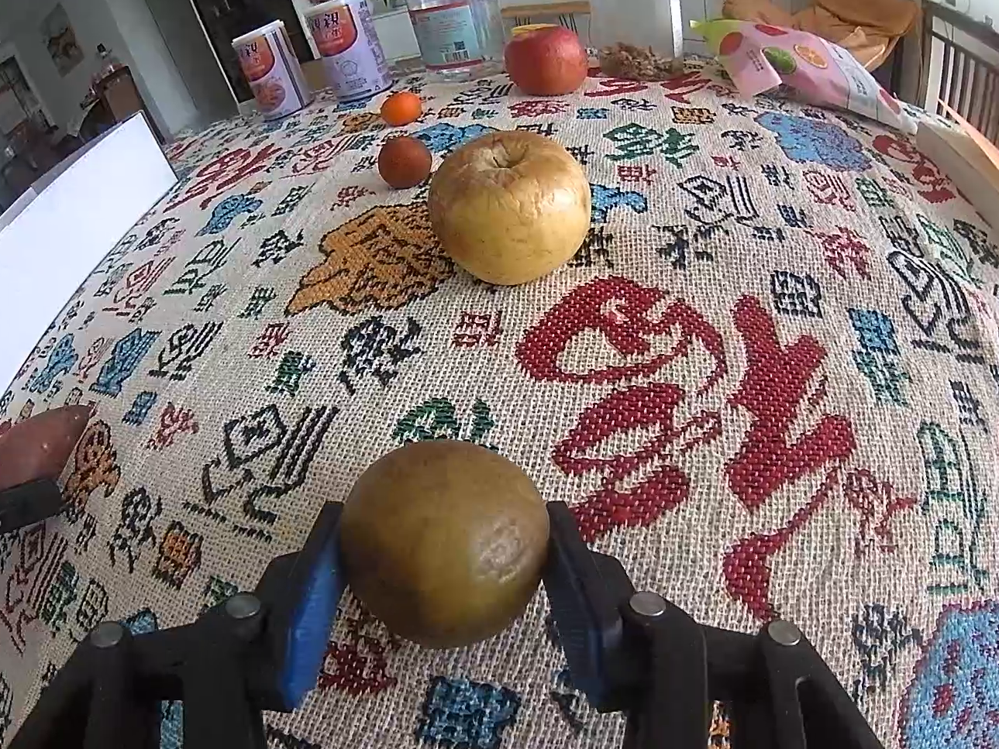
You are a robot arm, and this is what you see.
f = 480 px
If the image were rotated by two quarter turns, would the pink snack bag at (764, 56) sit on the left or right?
left

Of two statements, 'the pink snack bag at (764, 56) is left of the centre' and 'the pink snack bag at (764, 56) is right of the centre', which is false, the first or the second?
the first

